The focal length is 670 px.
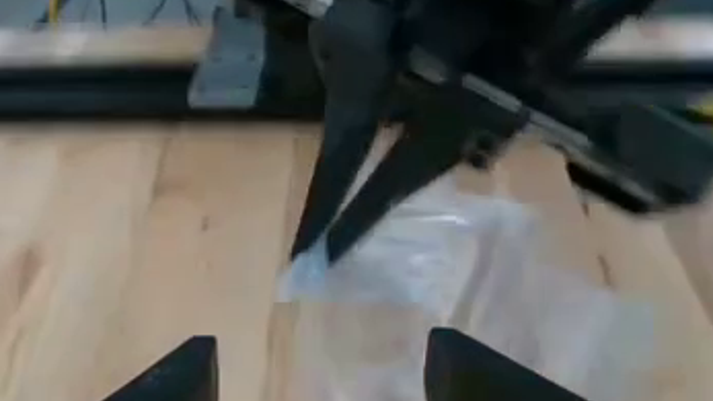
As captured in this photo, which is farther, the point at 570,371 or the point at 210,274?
the point at 210,274

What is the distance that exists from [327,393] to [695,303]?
0.197 meters

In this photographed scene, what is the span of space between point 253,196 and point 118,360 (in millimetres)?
148

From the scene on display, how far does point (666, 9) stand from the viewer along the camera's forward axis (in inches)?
25.70

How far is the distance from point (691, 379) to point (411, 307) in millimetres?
131

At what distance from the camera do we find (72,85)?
51.6 centimetres

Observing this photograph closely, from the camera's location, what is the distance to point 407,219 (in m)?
0.412

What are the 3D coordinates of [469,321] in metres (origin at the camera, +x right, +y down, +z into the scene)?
(0.056, 0.062, 0.348)

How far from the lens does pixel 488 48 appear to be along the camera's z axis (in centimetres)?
21.9

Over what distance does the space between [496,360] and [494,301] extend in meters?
0.273

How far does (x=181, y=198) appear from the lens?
0.423m

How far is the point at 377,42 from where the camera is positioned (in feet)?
0.694

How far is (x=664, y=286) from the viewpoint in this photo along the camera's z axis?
373 millimetres

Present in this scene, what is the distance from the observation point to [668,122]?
20.4cm

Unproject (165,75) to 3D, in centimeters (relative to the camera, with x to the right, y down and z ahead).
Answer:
(-15.3, -10.0, 52.5)

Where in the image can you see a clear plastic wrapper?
[485,295]

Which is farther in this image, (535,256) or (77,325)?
(535,256)

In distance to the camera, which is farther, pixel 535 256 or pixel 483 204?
pixel 483 204
